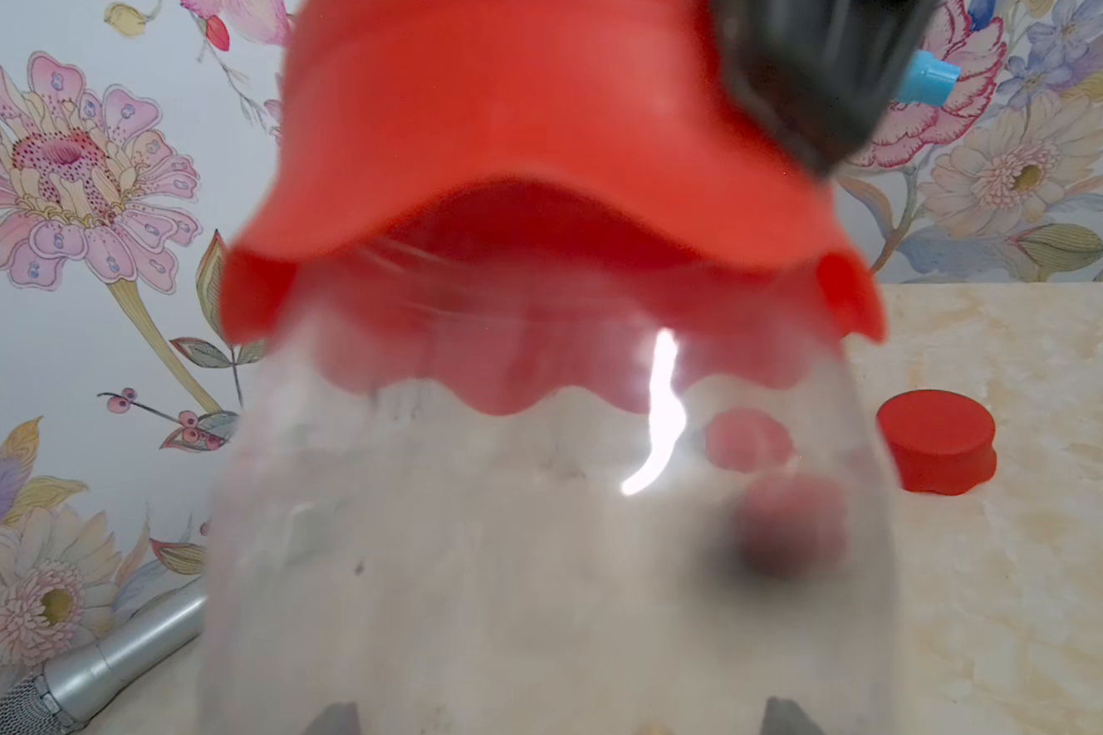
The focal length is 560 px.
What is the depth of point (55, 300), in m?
0.371
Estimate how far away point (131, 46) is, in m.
0.393
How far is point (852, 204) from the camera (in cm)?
61.4
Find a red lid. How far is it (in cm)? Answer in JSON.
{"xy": [934, 427], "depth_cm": 36.0}
